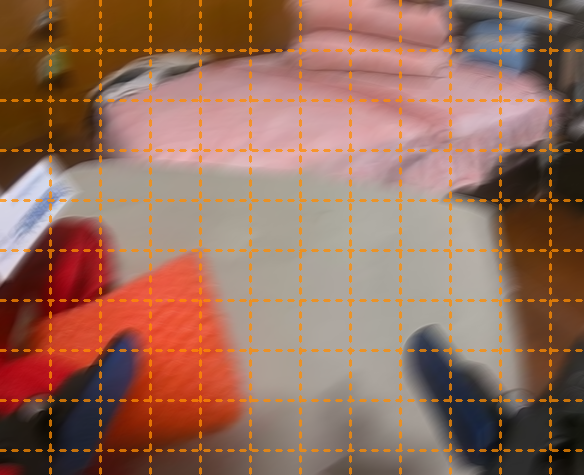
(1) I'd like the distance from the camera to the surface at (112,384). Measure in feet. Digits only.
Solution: 0.3
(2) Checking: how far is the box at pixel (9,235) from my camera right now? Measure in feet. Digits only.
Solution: 0.4
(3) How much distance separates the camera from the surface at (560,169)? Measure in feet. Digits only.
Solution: 4.2
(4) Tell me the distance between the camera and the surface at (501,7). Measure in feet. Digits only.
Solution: 4.5
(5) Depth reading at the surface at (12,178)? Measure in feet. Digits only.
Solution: 6.5
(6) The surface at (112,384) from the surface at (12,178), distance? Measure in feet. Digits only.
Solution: 9.5
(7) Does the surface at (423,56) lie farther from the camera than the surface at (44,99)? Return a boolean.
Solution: False
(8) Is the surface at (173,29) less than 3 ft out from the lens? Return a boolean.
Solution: False
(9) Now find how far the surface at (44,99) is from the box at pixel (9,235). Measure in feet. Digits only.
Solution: 11.8
